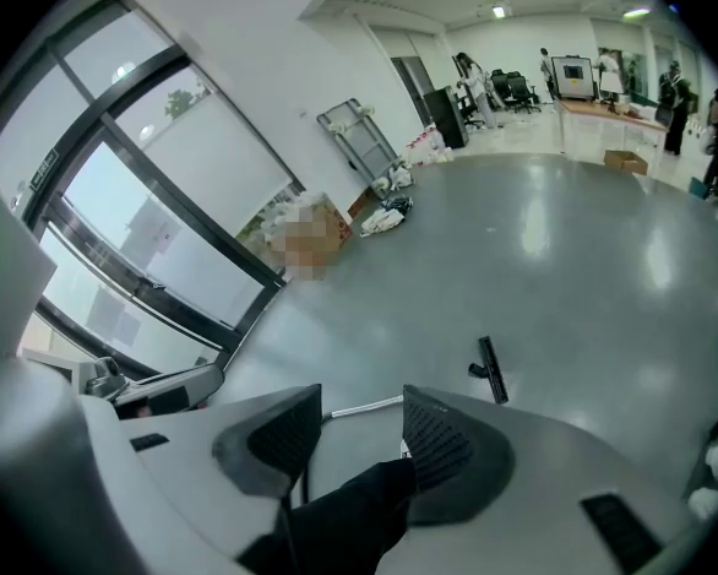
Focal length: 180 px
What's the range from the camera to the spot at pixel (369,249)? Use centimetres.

Roughly 152.3 centimetres.

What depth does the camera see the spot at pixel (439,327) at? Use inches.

Roughly 32.3 inches.

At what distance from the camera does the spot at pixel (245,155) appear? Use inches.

Roughly 55.2 inches.

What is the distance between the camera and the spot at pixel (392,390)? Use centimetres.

Roughly 75.2 centimetres.

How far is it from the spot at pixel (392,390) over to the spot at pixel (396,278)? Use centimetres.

Roughly 66.3 centimetres.

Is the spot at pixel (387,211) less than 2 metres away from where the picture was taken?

Yes.

